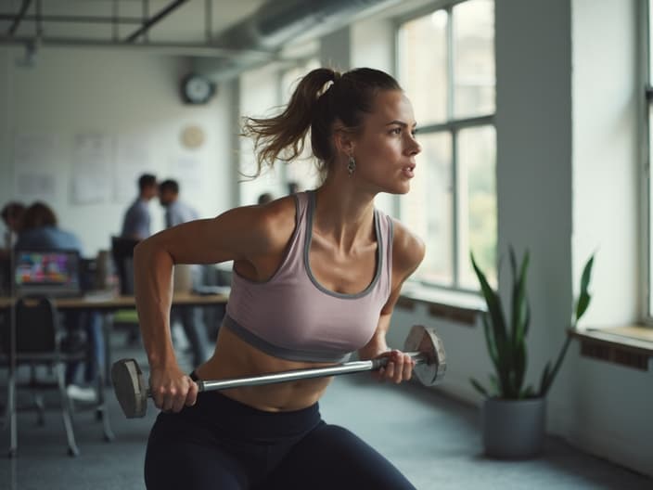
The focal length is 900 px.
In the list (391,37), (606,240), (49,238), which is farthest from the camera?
(391,37)

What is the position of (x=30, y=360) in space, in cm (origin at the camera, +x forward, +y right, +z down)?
(443, -146, 57)

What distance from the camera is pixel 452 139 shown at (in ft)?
19.1

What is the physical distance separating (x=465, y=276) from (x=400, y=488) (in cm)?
412

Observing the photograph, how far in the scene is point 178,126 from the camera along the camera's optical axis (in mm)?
9391

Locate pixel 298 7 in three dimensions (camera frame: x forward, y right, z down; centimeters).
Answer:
(582, -18, -153)

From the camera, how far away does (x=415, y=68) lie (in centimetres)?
634

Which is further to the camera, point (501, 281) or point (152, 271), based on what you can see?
point (501, 281)

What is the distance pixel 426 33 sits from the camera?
20.2 feet

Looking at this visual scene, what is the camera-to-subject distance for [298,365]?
71.2 inches

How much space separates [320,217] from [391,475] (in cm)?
53

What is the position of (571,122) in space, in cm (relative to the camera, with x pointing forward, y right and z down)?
(409, 111, -55)

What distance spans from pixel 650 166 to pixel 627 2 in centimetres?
77

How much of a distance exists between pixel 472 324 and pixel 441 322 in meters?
0.39

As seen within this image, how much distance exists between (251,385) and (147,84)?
8.05 metres

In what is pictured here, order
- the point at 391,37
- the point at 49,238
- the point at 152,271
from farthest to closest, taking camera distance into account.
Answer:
the point at 391,37, the point at 49,238, the point at 152,271

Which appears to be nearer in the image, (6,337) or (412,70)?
(6,337)

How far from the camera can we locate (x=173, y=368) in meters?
1.63

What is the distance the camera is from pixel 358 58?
6469mm

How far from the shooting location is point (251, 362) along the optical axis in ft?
5.84

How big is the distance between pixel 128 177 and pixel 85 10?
6.06ft

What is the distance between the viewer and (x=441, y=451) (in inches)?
165

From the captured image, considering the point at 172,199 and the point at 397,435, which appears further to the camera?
the point at 172,199
